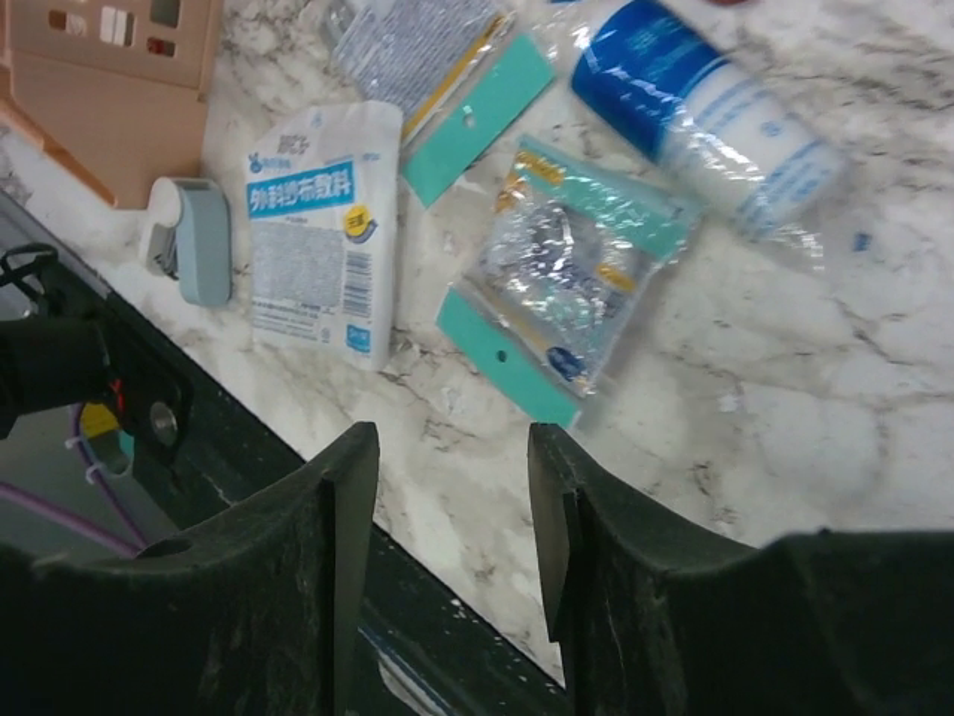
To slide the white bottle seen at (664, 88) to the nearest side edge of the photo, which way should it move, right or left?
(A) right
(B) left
A
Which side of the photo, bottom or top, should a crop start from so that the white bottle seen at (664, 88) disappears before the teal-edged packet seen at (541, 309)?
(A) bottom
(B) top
B
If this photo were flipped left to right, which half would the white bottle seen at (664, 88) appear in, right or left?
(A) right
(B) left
B
